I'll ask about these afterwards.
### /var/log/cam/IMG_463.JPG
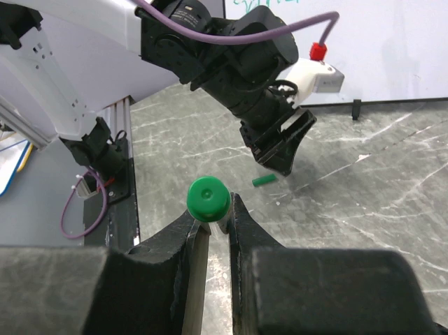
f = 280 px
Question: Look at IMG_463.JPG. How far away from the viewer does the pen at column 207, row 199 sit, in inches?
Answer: 3.9

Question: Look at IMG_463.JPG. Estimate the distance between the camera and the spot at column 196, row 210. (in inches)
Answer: 3.9

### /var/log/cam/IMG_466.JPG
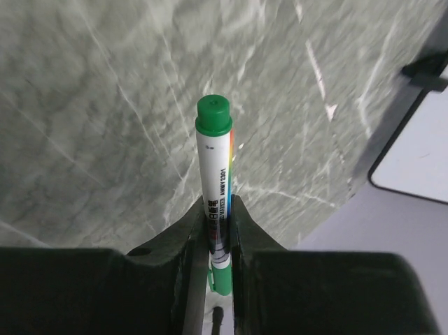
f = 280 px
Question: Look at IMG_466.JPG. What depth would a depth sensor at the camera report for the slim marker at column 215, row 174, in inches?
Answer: 3.7

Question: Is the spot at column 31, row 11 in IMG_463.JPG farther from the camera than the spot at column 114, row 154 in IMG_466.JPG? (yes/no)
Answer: Yes.

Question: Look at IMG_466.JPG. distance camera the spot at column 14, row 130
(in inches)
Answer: 3.9

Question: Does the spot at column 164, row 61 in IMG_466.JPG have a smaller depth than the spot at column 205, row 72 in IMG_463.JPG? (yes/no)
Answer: Yes.

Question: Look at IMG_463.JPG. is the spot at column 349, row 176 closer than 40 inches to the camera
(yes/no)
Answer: Yes.

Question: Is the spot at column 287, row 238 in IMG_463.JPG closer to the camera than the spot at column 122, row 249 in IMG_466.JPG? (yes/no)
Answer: No.

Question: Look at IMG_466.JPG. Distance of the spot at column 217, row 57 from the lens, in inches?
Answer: 5.0

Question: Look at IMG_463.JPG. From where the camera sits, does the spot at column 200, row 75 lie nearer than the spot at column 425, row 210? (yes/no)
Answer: Yes.

